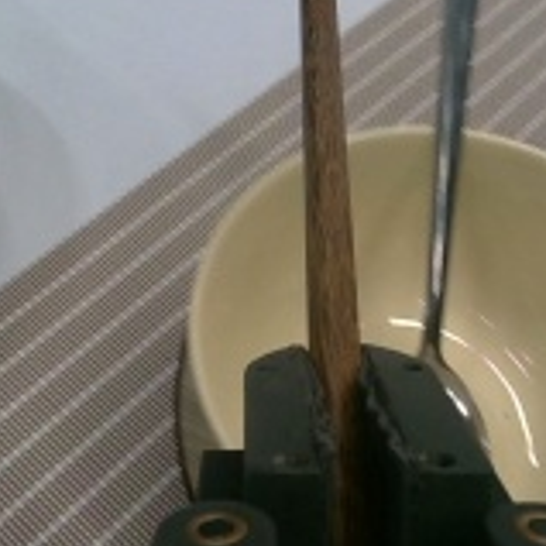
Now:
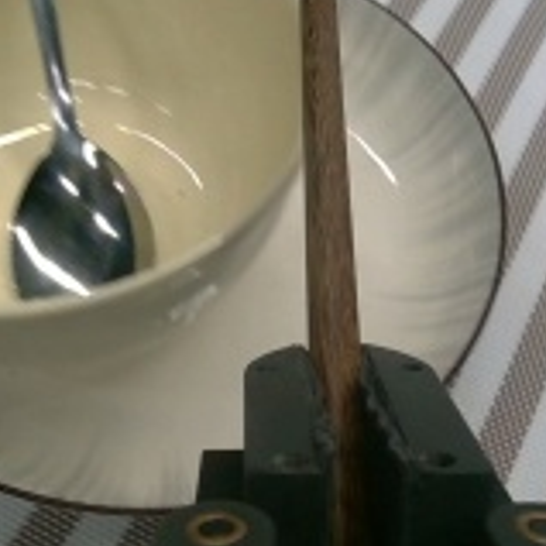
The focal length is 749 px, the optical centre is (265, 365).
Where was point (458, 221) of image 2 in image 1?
out of view
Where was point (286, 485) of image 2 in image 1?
on the gripper
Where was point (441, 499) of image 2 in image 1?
on the gripper
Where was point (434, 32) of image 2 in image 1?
out of view
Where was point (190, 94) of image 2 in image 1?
[541, 327]
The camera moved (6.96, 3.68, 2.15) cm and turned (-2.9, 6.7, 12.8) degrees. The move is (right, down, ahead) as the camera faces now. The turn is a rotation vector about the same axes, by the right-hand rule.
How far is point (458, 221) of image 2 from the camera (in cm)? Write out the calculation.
In image 1: out of view, so can't triangulate
Depth ≈ 20.4 cm
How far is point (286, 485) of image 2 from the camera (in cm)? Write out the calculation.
In image 1: it moves with the camera, so can't triangulate
Depth ≈ 7.5 cm
